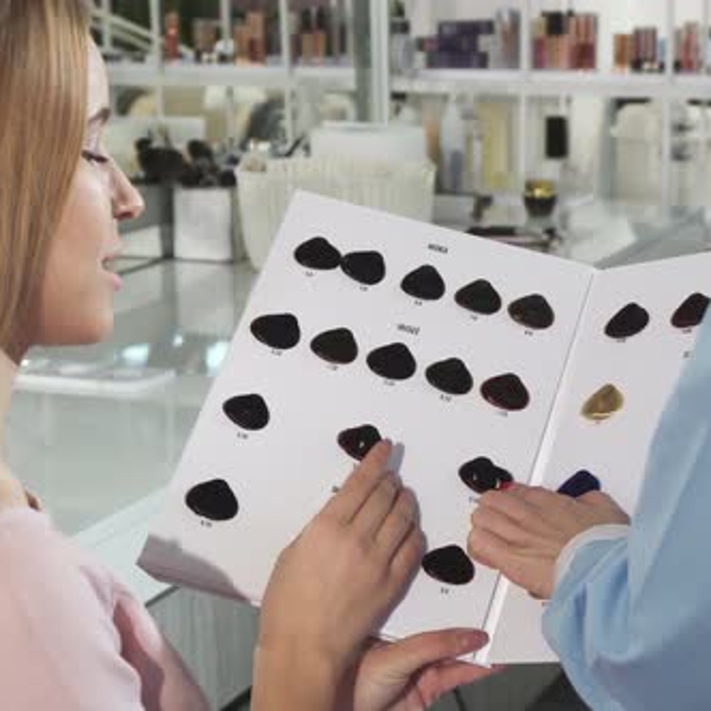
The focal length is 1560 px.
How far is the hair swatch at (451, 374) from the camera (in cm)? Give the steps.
Edge pixels: (425, 376), (472, 376)
Actual size: about 3.9 cm
Size in the image = 472 - 425 = 47 px
Distance from the camera = focal length * actual size / size in the image = 1560 * 3.9 / 47 = 129.4 cm
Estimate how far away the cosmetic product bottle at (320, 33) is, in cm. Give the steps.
Edge pixels: (318, 6), (321, 60)
Actual size: about 11.0 cm
Size in the image = sqrt((321 - 318)^2 + (60 - 6)^2) = 54 px
Distance from the camera = focal length * actual size / size in the image = 1560 * 11.0 / 54 = 317.8 cm
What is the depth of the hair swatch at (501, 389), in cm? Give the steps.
Edge pixels: (480, 391), (528, 391)
Actual size: about 4.0 cm
Size in the image = 528 - 480 = 48 px
Distance from the camera = focal length * actual size / size in the image = 1560 * 4.0 / 48 = 130.0 cm
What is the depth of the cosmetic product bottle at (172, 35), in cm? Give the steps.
Edge pixels: (171, 10), (171, 60)
Actual size: about 8.4 cm
Size in the image = 60 - 10 = 50 px
Distance from the camera = focal length * actual size / size in the image = 1560 * 8.4 / 50 = 262.1 cm
